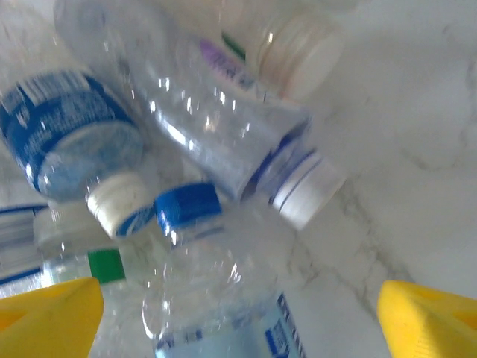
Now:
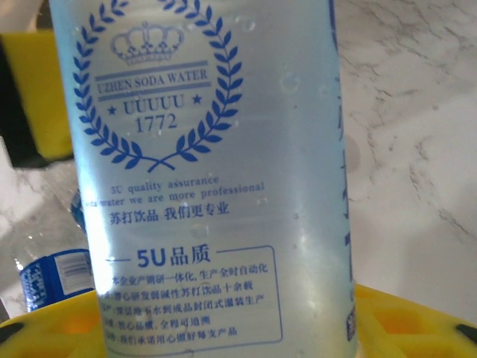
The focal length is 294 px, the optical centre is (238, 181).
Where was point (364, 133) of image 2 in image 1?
[462, 63]
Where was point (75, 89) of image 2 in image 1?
moved
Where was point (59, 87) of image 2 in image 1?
out of view
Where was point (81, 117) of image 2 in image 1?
moved
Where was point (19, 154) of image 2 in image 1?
out of view
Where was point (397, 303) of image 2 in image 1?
moved
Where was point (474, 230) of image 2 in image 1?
out of view
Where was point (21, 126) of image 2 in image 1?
out of view
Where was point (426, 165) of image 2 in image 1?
out of view
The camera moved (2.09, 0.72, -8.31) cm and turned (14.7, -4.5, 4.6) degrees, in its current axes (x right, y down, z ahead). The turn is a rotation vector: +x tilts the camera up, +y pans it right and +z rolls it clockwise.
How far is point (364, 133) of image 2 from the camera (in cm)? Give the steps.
In image 1: (462, 63)
Lens distortion: small
Without the rotation = (462, 63) rotated by (-14.7, 4.5, -4.6) degrees = (474, 122)
Shift in x = 474 - 364 = 110 px
Pixels from centre = 474 - 238 = 236 px
Depth = (focal length × move right - pixels from centre × move ahead) / shift = (294 × 2.09 - 236 × (-8.31)) / 110 = (614.46 - (-1961.16)) / 110 = 2575.62 / 110 = 23.4 cm
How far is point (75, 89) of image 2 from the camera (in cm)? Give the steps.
In image 1: it moved, so can't triangulate
Depth by eye ≈ 5.4 cm
